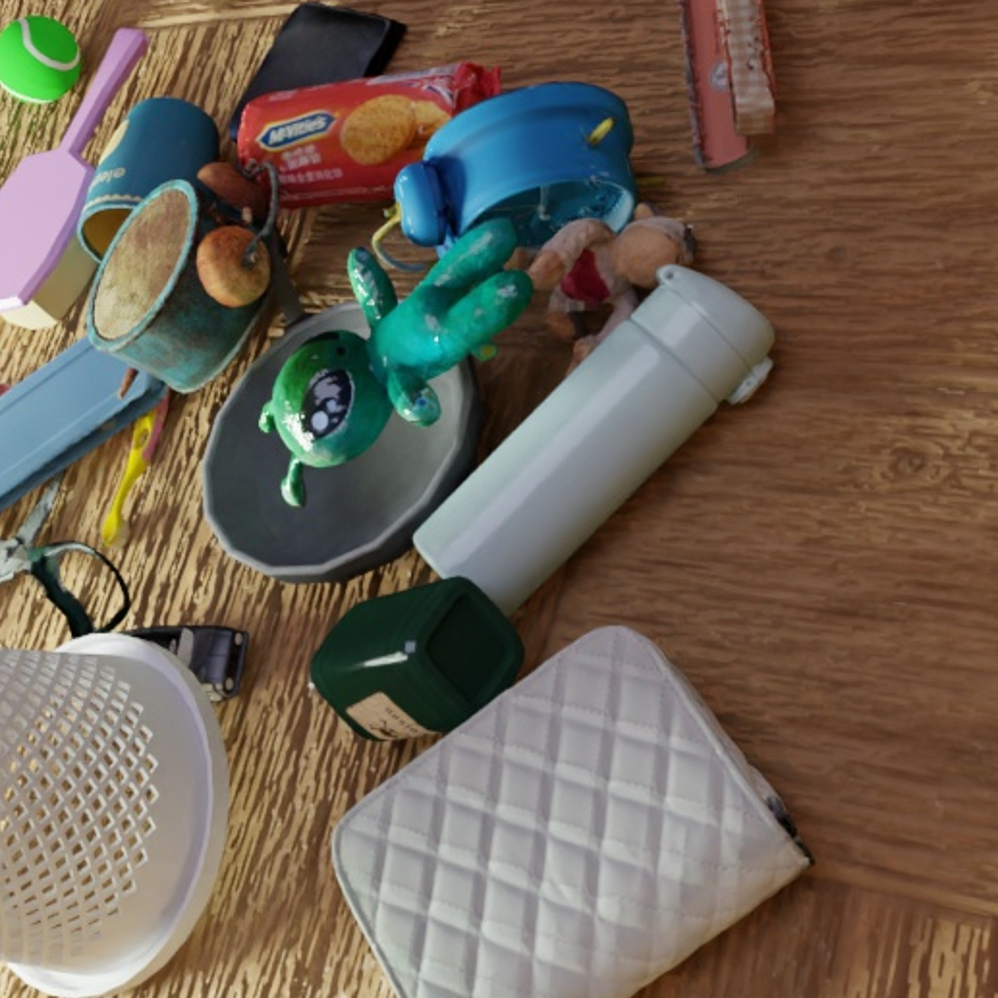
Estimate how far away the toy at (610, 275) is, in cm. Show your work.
Edges: (562, 336), (688, 224)
True span across the view: about 9.1 cm
Apparent span = sqrt((688 - 562)^2 + (336 - 224)^2) = 169 px
Focal length: about 1770 px
Distance = focal length * true span / apparent span = 1770 * 9.1 / 169 = 95.3 cm
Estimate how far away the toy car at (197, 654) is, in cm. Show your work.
Edges: (126, 634), (245, 659)
True span across the view: about 6.9 cm
Apparent span = sqrt((245 - 126)^2 + (659 - 634)^2) = 122 px
Distance = focal length * true span / apparent span = 1770 * 6.9 / 122 = 100.1 cm
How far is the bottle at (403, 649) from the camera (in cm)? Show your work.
Edges: (337, 716), (491, 599)
True span across the view: about 9.8 cm
Apparent span = sqrt((491 - 337)^2 + (716 - 599)^2) = 193 px
Distance = focal length * true span / apparent span = 1770 * 9.8 / 193 = 89.9 cm
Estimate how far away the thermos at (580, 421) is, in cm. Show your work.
Edges: (741, 296), (471, 582)
True span across the view: about 20.1 cm
Apparent span = sqrt((741 - 471)^2 + (582 - 296)^2) = 393 px
Distance = focal length * true span / apparent span = 1770 * 20.1 / 393 = 90.5 cm
